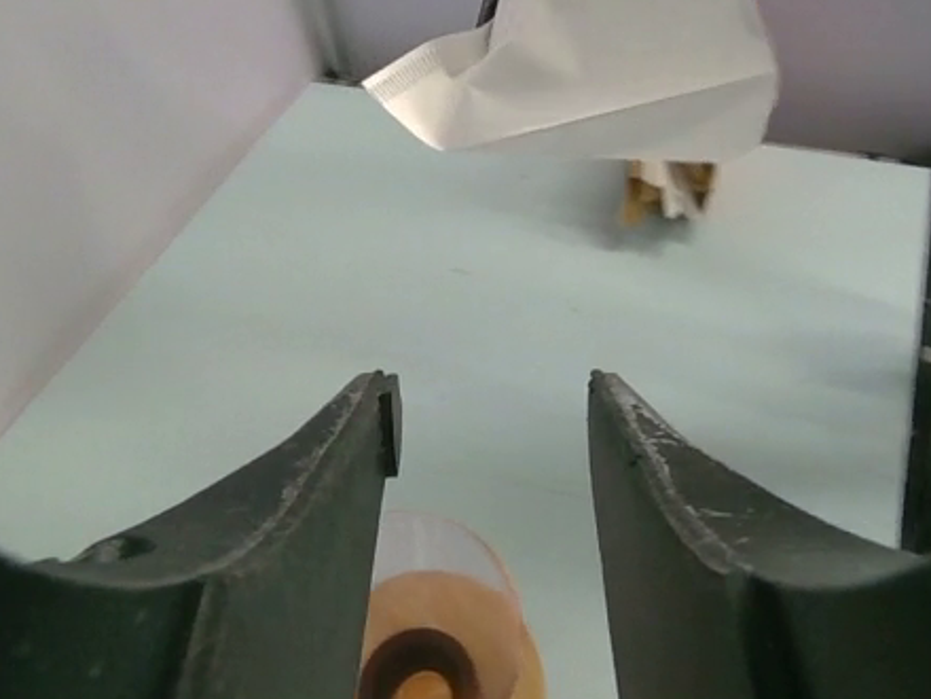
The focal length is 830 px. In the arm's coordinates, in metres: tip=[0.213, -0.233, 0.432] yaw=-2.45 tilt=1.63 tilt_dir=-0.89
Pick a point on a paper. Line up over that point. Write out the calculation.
Paper: at (627, 47)
Going straight down, the gripper lands: below the picture
Offset right in the picture ≈ 0.037 m
Offset up in the picture ≈ 0.099 m
Picture right, in the arm's axes = (cos(yaw), sin(yaw)) = (cos(-2.45), sin(-2.45)) = (-0.770, -0.638)
Picture up, in the arm's axes = (-sin(yaw), cos(yaw)) = (0.638, -0.770)
Move = offset right × picture right + offset up × picture up = 0.037 × (-0.770, -0.638) + 0.099 × (0.638, -0.770) = (0.035, -0.100) m
Target = tip + move = (0.213, -0.233) + (0.035, -0.100) = (0.248, -0.333) m
Distance to move = √(0.035² + (-0.100)²) = 0.106 m
Lined up already (within 0.02 m)? 0.106 ≥ 0.02, so no
